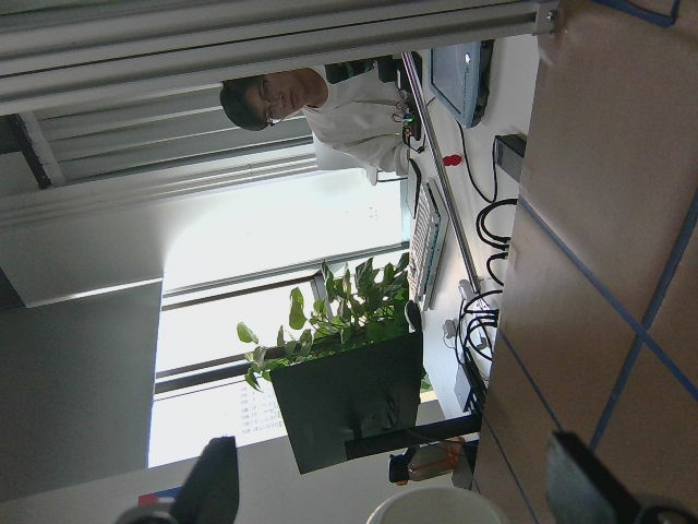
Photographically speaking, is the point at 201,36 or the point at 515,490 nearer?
the point at 201,36

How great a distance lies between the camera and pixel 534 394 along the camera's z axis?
0.709m

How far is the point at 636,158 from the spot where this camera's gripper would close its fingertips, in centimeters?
37.4

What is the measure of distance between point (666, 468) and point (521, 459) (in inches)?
14.36

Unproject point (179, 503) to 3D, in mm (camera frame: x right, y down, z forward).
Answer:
(-38, 53, 111)

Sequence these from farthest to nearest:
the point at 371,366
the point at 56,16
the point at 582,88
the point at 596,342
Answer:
1. the point at 371,366
2. the point at 596,342
3. the point at 582,88
4. the point at 56,16

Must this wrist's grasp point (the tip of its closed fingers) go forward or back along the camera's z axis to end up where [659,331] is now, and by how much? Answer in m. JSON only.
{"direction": "forward", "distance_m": 0.275}

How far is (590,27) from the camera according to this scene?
0.442m

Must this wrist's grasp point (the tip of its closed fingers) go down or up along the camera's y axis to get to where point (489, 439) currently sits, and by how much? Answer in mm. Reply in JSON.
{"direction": "down", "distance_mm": 270}

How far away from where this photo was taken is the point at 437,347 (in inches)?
57.40

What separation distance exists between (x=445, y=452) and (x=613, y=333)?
2.986ft

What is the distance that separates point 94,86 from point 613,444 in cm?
61.3

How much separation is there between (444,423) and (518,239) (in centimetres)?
63.1

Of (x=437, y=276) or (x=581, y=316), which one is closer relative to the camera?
(x=581, y=316)

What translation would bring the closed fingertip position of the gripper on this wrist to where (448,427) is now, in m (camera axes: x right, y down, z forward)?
(0.207, 0.314, 0.982)

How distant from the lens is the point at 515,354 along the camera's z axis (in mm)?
745

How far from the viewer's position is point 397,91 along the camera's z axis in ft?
5.055

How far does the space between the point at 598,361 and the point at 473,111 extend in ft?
1.530

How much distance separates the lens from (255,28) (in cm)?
41.9

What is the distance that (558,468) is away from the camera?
0.136 metres

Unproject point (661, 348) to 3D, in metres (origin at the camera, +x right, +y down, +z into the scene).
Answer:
(0.268, 0.075, 0.437)

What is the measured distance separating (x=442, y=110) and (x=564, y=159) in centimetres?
55.8

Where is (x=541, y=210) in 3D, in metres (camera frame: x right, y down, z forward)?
(0.221, -0.060, 0.590)

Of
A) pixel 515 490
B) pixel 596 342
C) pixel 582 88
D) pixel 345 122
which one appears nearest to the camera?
pixel 582 88

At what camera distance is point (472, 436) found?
1192 millimetres

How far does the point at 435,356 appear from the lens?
1.504m

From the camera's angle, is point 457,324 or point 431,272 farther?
point 431,272
